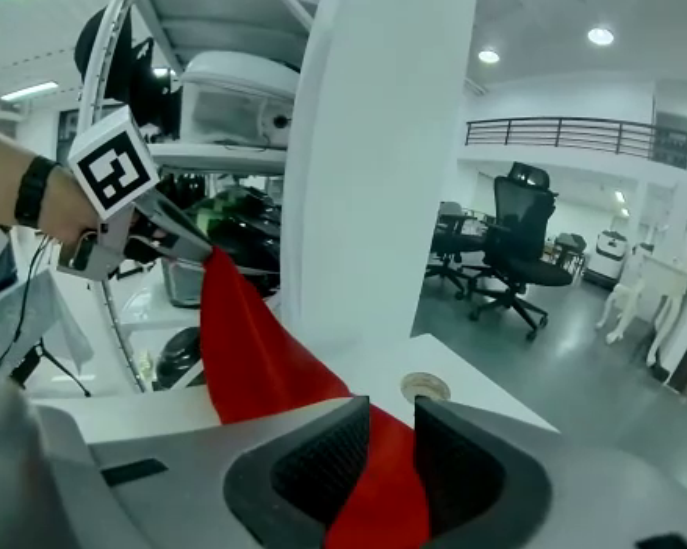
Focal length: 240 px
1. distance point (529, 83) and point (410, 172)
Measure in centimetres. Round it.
725 cm.
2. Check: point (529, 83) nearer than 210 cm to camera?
No.
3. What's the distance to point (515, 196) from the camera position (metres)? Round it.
1.40 m.
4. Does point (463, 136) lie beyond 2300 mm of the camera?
Yes.
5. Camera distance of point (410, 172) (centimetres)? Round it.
38 cm.
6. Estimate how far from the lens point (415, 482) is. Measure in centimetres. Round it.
15 cm.
